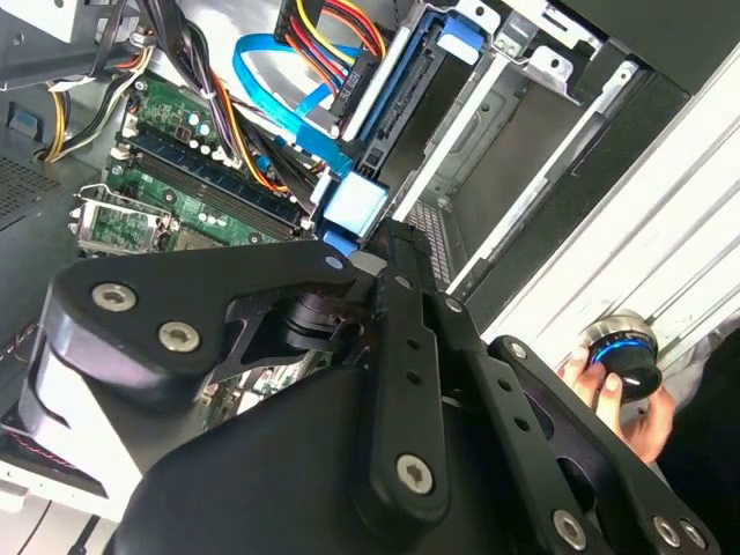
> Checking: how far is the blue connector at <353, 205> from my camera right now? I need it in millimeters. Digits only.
215
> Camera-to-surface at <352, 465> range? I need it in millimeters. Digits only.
66
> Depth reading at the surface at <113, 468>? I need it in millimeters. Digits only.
66
